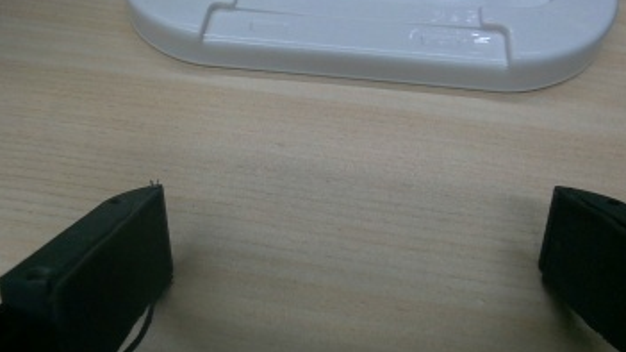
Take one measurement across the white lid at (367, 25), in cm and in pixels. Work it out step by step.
Actual span ≈ 15.2 cm
Edges: (134, 25), (610, 25)
Apparent span = 610 − 134 = 476 px
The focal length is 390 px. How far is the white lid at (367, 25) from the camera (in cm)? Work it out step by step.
Depth = focal length × actual span / apparent span = 390 × 15.2 / 476 = 12.5 cm
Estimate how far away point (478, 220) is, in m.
0.10
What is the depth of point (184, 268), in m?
0.10
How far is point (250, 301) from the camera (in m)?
0.10
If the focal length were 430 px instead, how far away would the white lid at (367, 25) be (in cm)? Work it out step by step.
Depth = focal length × actual span / apparent span = 430 × 15.2 / 476 = 13.7 cm
